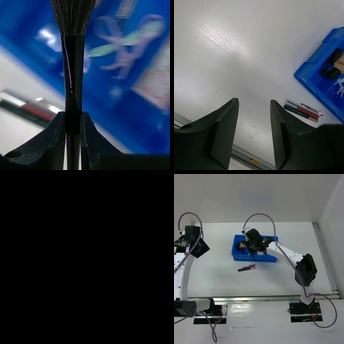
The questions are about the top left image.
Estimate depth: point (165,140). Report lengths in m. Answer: 0.283 m.
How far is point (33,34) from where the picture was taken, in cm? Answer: 28.8 cm.
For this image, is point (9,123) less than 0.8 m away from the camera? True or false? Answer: True.
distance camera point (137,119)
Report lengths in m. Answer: 0.288 m.
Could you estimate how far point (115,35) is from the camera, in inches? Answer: 10.9 in.
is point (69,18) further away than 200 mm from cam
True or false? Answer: False.
